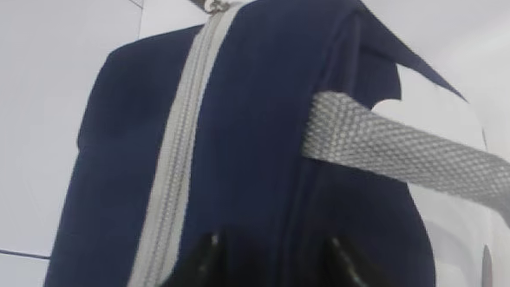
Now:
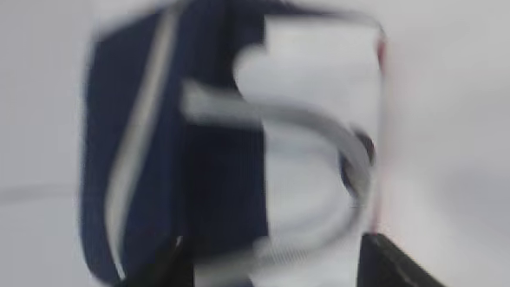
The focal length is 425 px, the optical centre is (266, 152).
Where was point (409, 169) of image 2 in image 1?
out of view
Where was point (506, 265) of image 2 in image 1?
out of view
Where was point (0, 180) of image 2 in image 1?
out of view
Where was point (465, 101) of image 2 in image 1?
out of view
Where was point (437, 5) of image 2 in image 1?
out of view
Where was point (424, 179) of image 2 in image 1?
out of view
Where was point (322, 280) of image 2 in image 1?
out of view
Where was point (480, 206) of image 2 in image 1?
out of view
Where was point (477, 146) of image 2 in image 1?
out of view
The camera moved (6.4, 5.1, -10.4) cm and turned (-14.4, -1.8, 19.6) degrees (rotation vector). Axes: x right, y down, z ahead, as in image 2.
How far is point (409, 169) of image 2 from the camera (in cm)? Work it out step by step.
Same point in image 1: out of view, so can't triangulate
Depth by eye ≈ 32.7 cm
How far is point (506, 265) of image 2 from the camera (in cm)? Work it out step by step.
Same point in image 1: out of view, so can't triangulate
Depth by eye ≈ 28.8 cm
